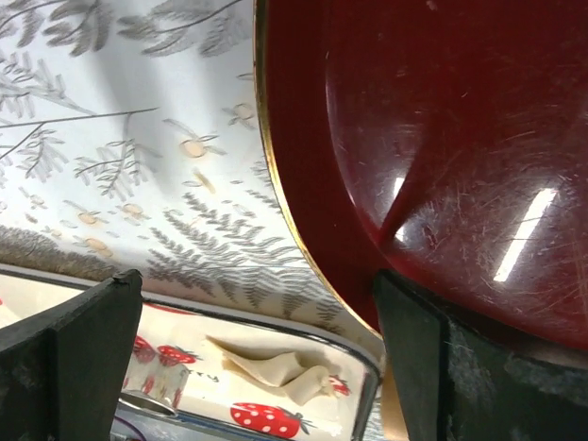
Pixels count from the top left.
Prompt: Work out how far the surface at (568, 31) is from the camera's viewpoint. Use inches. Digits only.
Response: 3.6

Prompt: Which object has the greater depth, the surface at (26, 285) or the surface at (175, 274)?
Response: surface at (26, 285)

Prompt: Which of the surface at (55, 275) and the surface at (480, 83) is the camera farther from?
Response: surface at (55, 275)

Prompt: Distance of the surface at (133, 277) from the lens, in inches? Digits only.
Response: 5.4

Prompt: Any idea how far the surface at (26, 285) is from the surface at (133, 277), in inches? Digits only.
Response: 7.6

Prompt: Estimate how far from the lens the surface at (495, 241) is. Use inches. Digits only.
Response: 5.1

